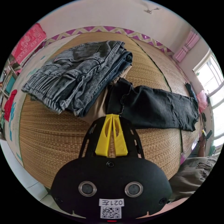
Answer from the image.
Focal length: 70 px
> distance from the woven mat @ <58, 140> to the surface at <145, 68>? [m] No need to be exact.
0.60 m
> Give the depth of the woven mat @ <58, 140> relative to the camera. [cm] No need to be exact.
18 cm
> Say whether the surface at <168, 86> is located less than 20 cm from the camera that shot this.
no
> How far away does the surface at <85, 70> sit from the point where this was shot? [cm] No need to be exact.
10 cm
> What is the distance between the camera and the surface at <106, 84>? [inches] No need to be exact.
8 in
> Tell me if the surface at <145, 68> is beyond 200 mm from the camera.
yes
